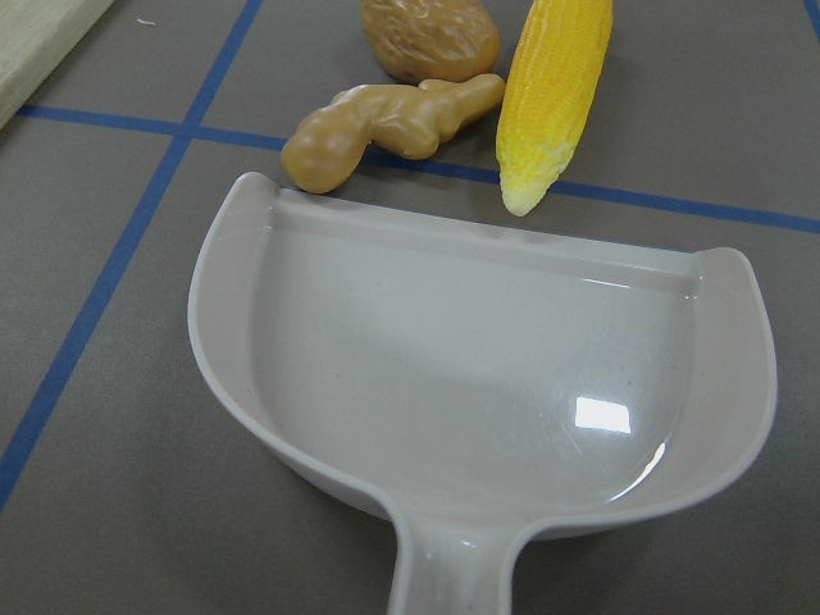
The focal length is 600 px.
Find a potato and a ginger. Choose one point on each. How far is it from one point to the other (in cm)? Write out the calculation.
Potato: at (423, 39), depth ≈ 32.9 cm
Ginger: at (402, 118), depth ≈ 30.8 cm
Difference across the image ≈ 5.2 cm
Depth difference = 32.9 - 30.8 = 2.1 cm
Total distance = √(difference across the image² + depth difference²) = √(5.2² + 2.1²) = 5.6 cm
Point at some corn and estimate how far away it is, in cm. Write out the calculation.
Pixel: (565, 35)
Opposite edges: (506, 92), (587, 114)
Apparent size = √((587 - 506)² + (114 - 92)²) = 84 px
Real size ≈ 4.3 cm
Depth = focal length · real size / apparent size = 600 · 4.3 / 84 = 30.7 cm
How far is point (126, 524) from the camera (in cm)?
22.0
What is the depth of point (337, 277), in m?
0.28
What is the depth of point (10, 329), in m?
0.26
